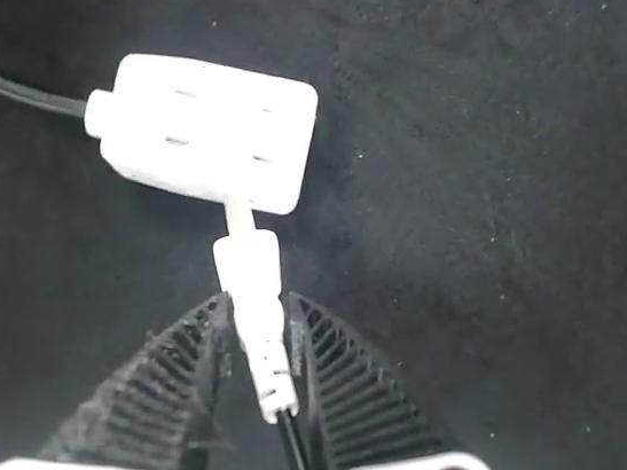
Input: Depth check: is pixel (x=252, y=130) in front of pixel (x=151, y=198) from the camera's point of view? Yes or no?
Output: Yes
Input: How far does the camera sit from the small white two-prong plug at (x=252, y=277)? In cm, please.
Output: About 12.1 centimetres
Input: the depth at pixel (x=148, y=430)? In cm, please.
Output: About 8.5 centimetres
